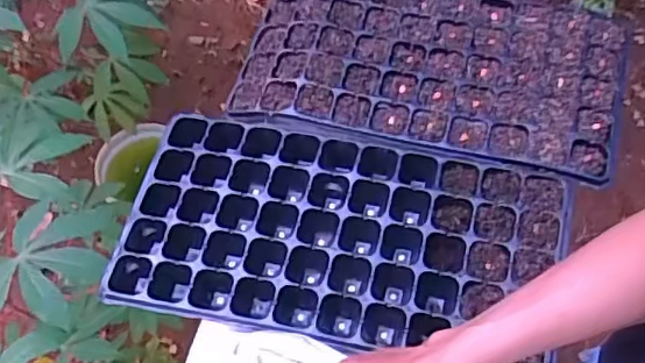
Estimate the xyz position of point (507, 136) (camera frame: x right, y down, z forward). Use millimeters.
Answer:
(241, -58, 887)

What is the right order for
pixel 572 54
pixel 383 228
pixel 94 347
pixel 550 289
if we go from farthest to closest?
pixel 94 347, pixel 572 54, pixel 383 228, pixel 550 289

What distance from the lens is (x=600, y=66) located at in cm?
94.2

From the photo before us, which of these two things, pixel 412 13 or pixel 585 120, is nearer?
pixel 585 120

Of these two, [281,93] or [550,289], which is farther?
[281,93]

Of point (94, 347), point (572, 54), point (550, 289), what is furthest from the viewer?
point (94, 347)

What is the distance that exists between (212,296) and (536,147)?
1.481 feet

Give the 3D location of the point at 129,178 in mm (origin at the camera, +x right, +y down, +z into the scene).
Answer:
(-422, -5, 1535)

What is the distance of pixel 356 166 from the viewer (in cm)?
88.8

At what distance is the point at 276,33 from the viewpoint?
1023 mm

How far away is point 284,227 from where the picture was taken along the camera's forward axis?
882mm

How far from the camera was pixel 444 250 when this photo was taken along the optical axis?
817 mm

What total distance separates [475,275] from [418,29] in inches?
15.12

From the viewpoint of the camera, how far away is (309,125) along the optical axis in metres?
0.923

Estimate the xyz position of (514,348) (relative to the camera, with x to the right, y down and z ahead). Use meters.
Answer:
(0.149, 0.130, 0.520)

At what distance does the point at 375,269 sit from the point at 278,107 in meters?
0.274

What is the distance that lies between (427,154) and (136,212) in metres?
0.378

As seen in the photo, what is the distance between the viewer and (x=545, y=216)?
82.2 cm

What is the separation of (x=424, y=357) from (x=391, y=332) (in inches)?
10.16

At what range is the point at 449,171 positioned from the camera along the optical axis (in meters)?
0.871

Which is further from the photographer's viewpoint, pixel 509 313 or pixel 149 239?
pixel 149 239

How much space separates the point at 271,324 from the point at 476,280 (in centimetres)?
24.4

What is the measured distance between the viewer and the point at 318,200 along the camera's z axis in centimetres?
89.6
